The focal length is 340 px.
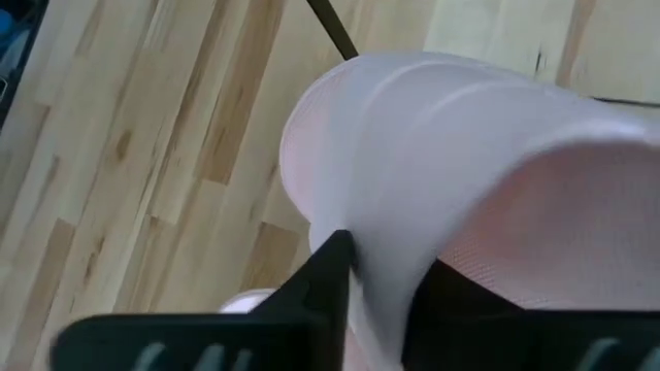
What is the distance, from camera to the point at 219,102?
1.022ft

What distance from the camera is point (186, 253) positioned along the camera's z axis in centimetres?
29.4

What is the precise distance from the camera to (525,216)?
11.6 centimetres

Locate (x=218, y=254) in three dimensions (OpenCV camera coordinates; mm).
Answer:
(-101, 58, 281)

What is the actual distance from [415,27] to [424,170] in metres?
0.205

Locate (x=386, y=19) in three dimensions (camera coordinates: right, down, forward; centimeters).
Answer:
(3.9, -13.2, 26.1)

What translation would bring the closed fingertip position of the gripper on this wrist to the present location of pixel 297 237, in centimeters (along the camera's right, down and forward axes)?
(-4.1, 2.1, 14.7)

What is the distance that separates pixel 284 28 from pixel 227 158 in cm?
12.7

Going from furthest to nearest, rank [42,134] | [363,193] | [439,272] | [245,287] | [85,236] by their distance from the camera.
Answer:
[42,134] > [85,236] > [245,287] > [363,193] > [439,272]

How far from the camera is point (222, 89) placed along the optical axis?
0.313 meters

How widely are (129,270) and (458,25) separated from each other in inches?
14.03

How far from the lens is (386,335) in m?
0.087

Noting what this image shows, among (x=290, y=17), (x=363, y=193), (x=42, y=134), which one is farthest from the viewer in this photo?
(x=42, y=134)

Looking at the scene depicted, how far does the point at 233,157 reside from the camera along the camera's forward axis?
0.963 ft

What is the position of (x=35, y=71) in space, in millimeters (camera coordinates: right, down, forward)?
(-409, -155, 446)

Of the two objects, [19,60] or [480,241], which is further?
[19,60]

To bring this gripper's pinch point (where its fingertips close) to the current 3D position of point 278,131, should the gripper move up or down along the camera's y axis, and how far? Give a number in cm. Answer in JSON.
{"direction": "up", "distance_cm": 6.4}

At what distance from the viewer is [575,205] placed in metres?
0.111

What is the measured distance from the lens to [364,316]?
0.096m

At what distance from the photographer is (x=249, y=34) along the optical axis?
1.027 ft

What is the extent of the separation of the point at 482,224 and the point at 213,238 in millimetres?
233

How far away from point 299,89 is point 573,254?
0.227 m

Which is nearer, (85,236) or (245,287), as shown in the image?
(245,287)

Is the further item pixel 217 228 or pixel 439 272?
pixel 217 228

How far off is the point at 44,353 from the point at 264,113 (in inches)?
13.34

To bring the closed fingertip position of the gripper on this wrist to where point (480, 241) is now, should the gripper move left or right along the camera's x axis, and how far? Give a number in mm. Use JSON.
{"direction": "right", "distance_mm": 40}

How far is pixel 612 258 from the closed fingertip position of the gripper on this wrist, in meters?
0.082
